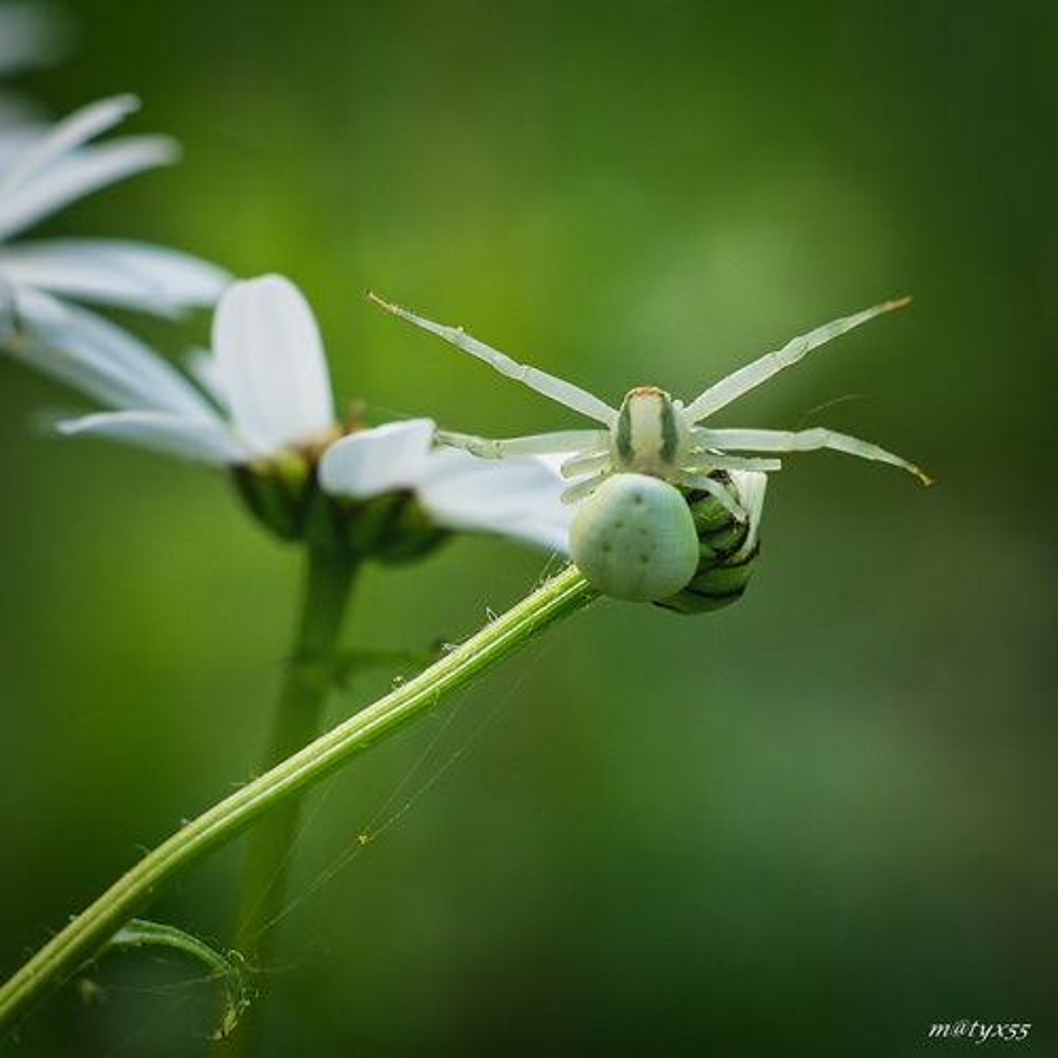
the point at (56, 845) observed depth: 16 cm
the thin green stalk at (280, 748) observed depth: 12 cm
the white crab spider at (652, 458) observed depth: 10 cm
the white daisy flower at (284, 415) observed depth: 13 cm
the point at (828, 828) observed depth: 17 cm
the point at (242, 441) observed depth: 13 cm
